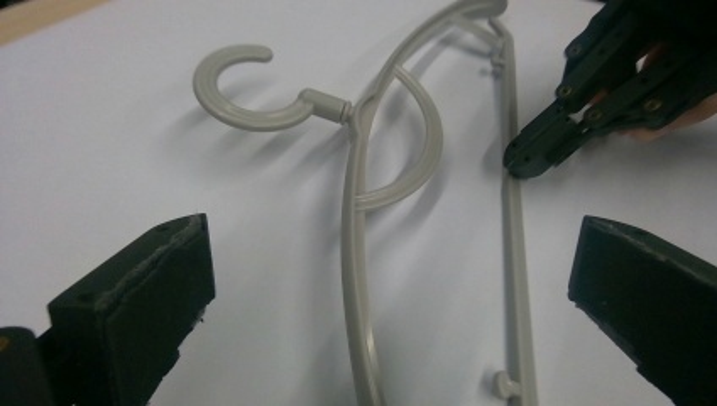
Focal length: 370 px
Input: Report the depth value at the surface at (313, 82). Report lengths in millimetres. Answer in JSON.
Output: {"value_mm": 266}
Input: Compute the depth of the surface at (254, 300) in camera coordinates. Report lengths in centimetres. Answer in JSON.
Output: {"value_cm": 16.6}
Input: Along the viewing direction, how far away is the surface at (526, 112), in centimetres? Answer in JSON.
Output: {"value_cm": 26.1}
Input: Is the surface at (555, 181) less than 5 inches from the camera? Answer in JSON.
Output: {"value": false}
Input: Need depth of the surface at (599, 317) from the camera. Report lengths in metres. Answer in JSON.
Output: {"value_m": 0.084}
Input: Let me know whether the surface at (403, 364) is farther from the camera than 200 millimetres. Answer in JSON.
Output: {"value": false}
